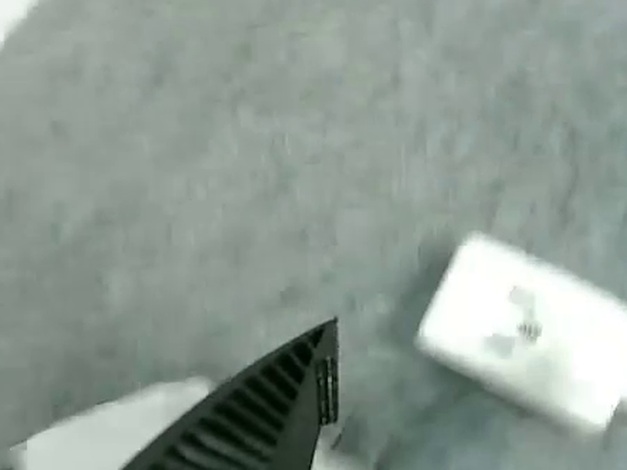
Query: How far is pixel (258, 389) to the white outlet socket located at (532, 331)?
Result: 72 millimetres
Query: Is the white outlet socket located at (532, 331) more in the foreground than pixel (68, 436)? Answer yes or no.
Result: Yes
Query: Tell me the distance from the camera to pixel (261, 104).
Result: 209 millimetres
Query: How far does the camera sit from pixel (258, 389)?
Result: 110 millimetres
